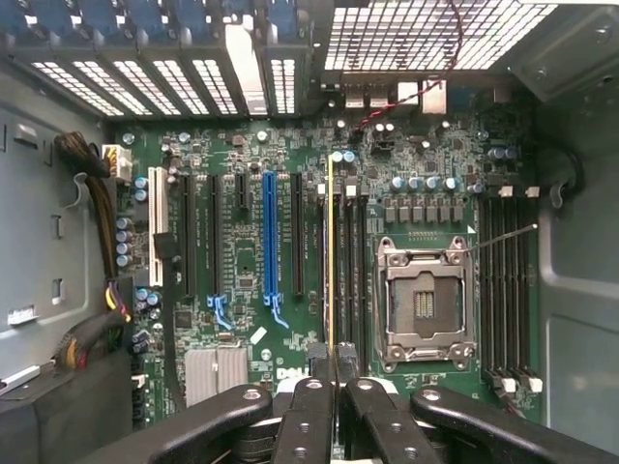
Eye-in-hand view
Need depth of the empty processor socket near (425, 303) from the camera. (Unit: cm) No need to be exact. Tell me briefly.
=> 29 centimeters, roughly.
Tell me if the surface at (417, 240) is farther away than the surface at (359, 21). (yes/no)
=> yes
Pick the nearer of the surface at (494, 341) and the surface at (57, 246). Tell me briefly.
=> the surface at (57, 246)
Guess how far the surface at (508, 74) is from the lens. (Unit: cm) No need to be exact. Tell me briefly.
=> 26 centimeters or so.
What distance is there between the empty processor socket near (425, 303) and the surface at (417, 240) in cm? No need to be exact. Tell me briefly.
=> About 5 centimeters.
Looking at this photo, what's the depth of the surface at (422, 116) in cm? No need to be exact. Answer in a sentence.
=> The camera is 28 centimeters from the surface at (422, 116).
